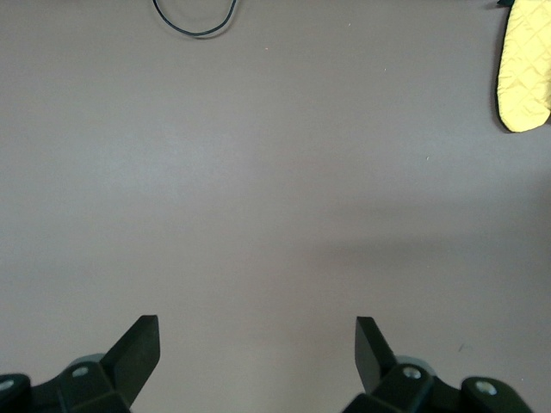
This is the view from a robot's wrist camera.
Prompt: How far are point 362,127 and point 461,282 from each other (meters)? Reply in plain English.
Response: I'd say 0.353 m.

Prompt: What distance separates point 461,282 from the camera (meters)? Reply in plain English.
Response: About 0.640 m.

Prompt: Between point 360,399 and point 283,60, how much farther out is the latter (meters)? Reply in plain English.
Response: Something like 0.518 m.

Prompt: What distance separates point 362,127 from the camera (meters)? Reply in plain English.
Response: Its depth is about 0.615 m.

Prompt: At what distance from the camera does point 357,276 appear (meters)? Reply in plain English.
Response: Close to 0.640 m.

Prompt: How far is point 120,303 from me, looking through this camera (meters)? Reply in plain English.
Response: About 0.649 m from the camera.

